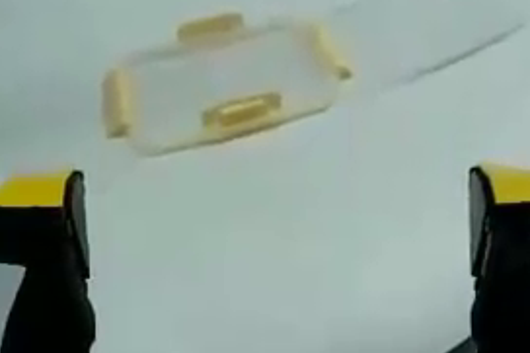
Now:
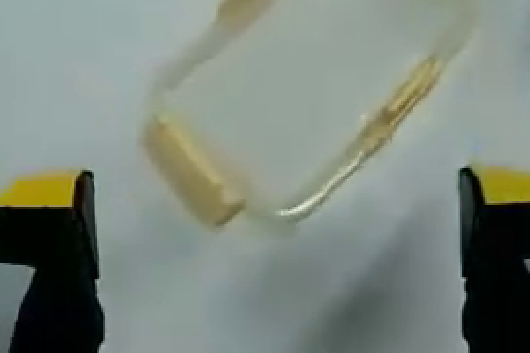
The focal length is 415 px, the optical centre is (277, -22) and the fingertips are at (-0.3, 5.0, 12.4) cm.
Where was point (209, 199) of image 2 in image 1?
[114, 121]
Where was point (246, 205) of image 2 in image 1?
[129, 134]
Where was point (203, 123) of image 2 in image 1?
[139, 89]
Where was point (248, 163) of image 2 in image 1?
[146, 117]
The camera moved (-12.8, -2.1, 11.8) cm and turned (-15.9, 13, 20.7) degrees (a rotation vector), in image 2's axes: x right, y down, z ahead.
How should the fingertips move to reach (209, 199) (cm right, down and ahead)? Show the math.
Same point in image 1: (114, 121)
Lens distortion: large, but it mostly cancels out here
Corrected for the turn = (114, 121) rotated by (15.9, -13, -20.7) degrees = (58, 77)
Disparity in x = 58 - 209 = -151 px
Pixels from centre = 58 - 277 = -219 px
Depth = (focal length * move right - pixels from centre * move ahead) / disparity = (415 * (-12.8) - (-219) * 11.8) / (-151) = (-5312 - (-2584.2)) / (-151) = -2727.8 / (-151) = 18.1 cm
Right of the camera ≈ -3.3 cm
Down from the camera ≈ 10.9 cm
From the fingertips = (right, down, depth) - fingertips = (-3.3, 10.9, 18.1) - (-0.3, 5.0, 12.4) = (-3.0, 5.9, 5.7) cm
Is that point where the fingertips would close? no
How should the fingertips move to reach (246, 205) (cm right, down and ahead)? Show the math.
Same point in image 1: (129, 134)
Lens distortion: large, but it mostly cancels out here
Corrected for the turn = (129, 134) rotated by (15.9, -13, -20.7) degrees = (79, 81)
Disparity in x = 79 - 246 = -167 px
Pixels from centre = 79 - 277 = -198 px
Depth = (focal length * move right - pixels from centre * move ahead) / disparity = (415 * (-12.8) - (-198) * 11.8) / (-167) = (-5312 - (-2336.4)) / (-167) = -2975.6 / (-167) = 17.8 cm
Right of the camera ≈ -1.5 cm
Down from the camera ≈ 10.9 cm
From the fingertips = (right, down, depth) - fingertips = (-1.5, 10.9, 17.8) - (-0.3, 5.0, 12.4) = (-1.2, 5.9, 5.4) cm
Is that point where the fingertips would close? no
